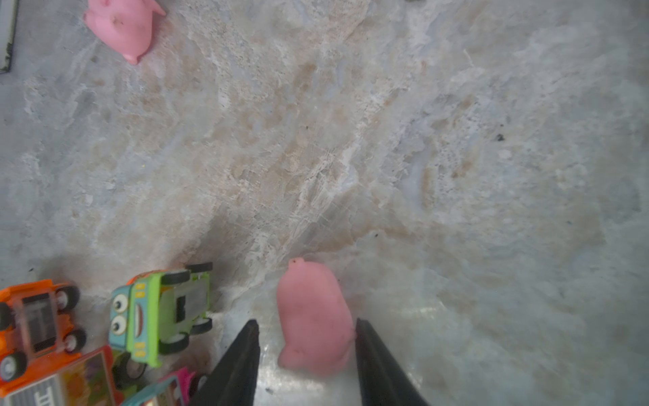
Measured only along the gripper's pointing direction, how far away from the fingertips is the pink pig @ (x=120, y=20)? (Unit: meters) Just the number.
0.097
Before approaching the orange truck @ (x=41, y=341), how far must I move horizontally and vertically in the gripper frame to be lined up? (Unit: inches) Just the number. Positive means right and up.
-5.2, -0.9
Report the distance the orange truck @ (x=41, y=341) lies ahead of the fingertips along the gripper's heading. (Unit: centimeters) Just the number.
1.2
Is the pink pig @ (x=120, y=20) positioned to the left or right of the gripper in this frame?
left
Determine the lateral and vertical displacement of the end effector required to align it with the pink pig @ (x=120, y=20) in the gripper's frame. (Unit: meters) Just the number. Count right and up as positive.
-0.102, 0.116
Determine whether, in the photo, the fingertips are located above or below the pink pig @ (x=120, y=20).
below
